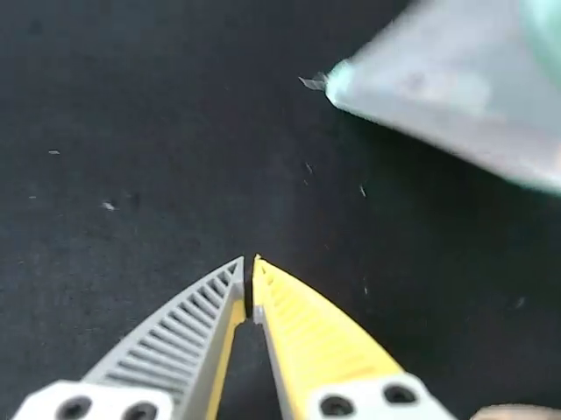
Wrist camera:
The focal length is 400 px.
Q: does the camera sit more than 10 cm from the surface at (x=344, y=146)
A: yep
Q: Tell me the distance between the camera and the surface at (x=155, y=244). I need it in centimeters.
A: 26.2 cm
Q: What's the depth to the surface at (x=303, y=214)? I need it in centimeters.
A: 26.3 cm
